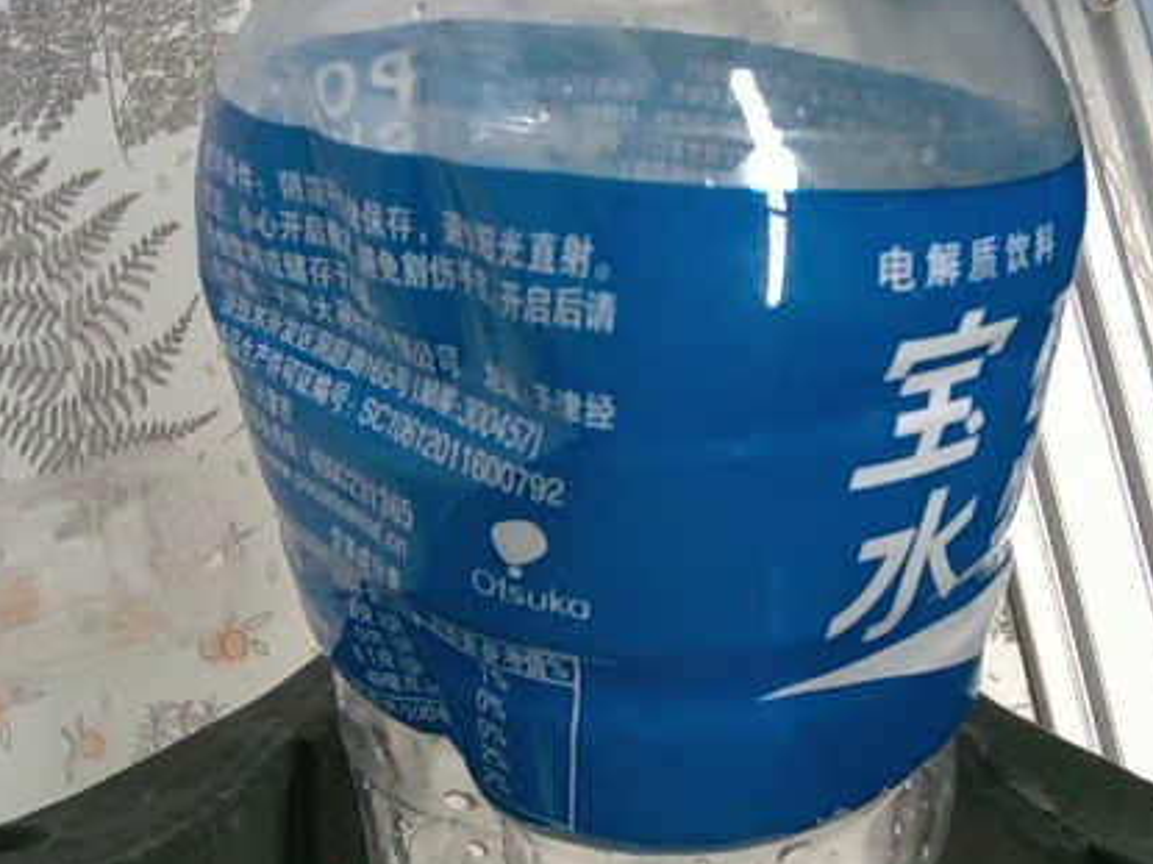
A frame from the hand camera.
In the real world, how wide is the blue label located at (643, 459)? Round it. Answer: 5 centimeters
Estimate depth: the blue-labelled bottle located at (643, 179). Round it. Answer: 6 centimeters
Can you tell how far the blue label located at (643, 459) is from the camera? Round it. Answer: 6 centimeters
